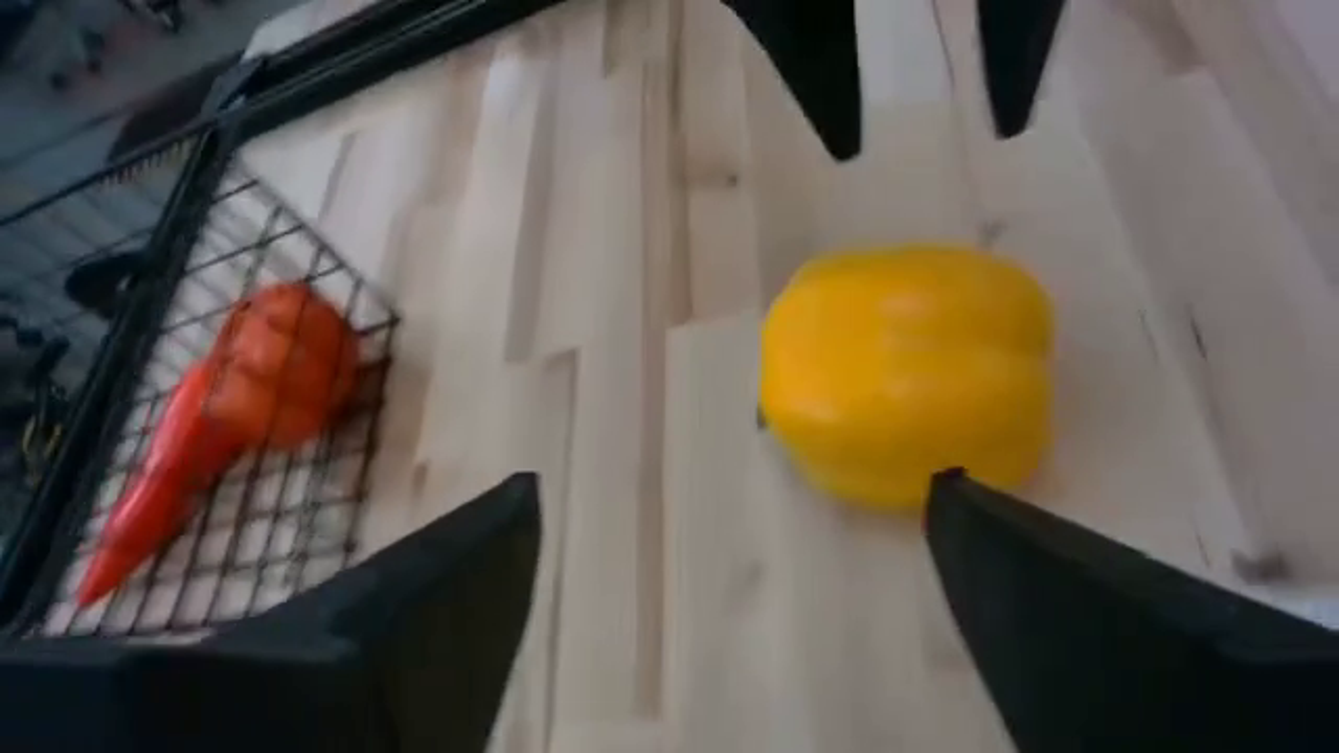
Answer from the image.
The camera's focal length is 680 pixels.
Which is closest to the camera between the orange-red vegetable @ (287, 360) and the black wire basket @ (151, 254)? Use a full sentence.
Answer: In the comparison between the orange-red vegetable @ (287, 360) and the black wire basket @ (151, 254), the closer to the camera is the orange-red vegetable.
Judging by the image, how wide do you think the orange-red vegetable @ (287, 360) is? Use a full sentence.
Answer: To fit around the orange-red vegetable @ (287, 360), the fingers should spread 0.067 m.
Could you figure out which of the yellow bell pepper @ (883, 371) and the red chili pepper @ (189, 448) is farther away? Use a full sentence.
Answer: Between the yellow bell pepper @ (883, 371) and the red chili pepper @ (189, 448), the one lying at greater depth is the red chili pepper.
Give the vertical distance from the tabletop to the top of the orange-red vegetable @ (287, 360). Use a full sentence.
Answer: Measured up from the tabletop, the highest point of the orange-red vegetable @ (287, 360) is at 0.063 m.
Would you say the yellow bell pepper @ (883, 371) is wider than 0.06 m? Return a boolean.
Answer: True
